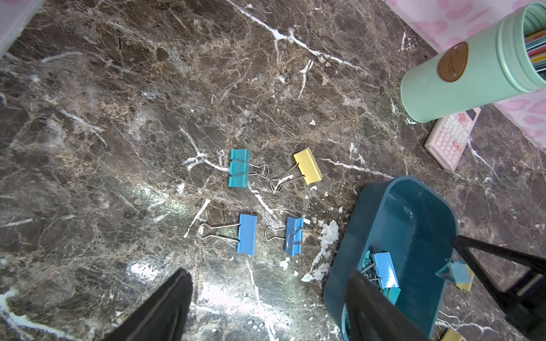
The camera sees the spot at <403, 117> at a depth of 0.389 m.
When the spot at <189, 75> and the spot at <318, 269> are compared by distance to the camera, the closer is the spot at <189, 75>.
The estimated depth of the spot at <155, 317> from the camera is 0.063 m.
